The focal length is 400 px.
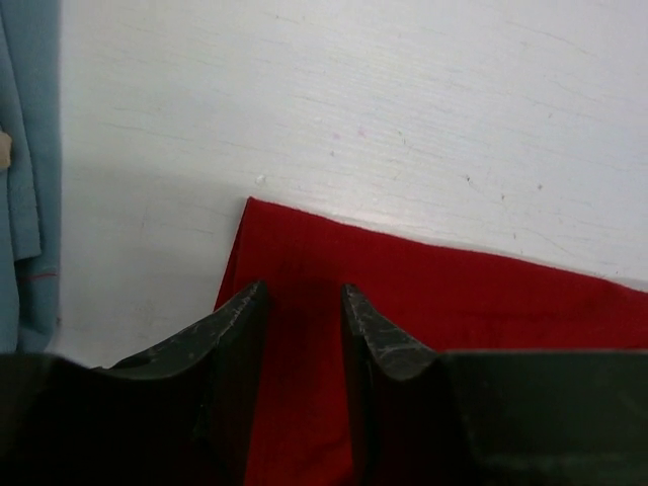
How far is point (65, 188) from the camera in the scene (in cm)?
14.9

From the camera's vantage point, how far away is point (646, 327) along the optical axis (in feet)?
0.62

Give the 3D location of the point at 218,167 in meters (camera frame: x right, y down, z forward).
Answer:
(-0.039, -0.032, 0.160)

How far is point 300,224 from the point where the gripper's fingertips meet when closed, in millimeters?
28

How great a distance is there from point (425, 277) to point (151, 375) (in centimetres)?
13.1

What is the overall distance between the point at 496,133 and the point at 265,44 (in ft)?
0.36

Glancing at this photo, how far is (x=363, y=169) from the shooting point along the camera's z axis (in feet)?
0.56

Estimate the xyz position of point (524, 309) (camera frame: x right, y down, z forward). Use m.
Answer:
(0.095, 0.029, 0.180)

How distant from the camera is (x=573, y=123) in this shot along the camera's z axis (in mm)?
190

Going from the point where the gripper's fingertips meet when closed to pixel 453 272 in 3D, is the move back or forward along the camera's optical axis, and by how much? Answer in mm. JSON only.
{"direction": "forward", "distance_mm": 24}

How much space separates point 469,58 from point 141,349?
18.9 cm

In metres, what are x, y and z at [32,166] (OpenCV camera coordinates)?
(-0.099, -0.028, 0.137)

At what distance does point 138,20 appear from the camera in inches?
6.05

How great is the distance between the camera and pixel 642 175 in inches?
7.78

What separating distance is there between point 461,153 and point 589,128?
0.07 metres

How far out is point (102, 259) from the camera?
15.2cm

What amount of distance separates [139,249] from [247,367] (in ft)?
0.23

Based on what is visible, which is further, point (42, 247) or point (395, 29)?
point (395, 29)

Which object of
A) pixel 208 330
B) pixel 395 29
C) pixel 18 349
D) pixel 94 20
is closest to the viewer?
pixel 208 330

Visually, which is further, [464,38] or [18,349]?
[464,38]

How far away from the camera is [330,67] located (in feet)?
0.55

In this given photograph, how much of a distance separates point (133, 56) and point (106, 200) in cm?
5.7

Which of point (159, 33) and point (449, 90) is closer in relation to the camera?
point (159, 33)

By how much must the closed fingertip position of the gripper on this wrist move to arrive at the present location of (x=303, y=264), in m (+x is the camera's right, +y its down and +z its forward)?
(0.000, -0.010, 0.009)

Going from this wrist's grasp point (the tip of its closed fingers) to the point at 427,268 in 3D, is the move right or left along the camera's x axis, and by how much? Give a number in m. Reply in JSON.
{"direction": "right", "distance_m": 0.053}

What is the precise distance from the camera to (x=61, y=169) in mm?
148

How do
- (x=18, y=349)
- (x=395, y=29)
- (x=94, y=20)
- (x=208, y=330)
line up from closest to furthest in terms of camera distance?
(x=208, y=330) < (x=18, y=349) < (x=94, y=20) < (x=395, y=29)
